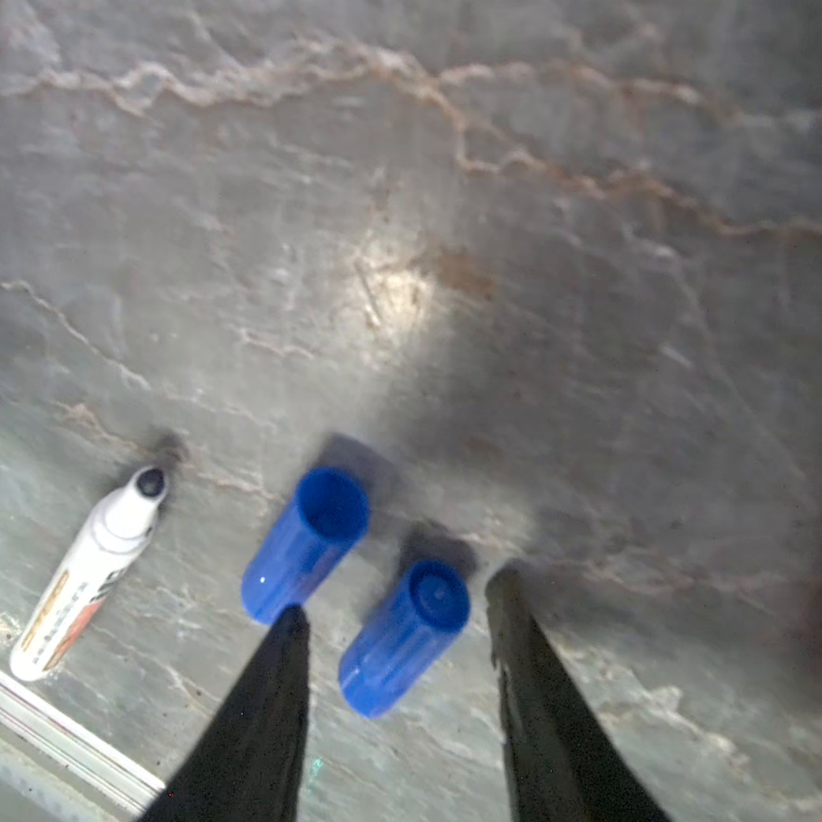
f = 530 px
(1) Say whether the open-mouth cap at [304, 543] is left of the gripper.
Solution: Yes
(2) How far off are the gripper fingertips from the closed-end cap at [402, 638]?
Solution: 1 millimeter
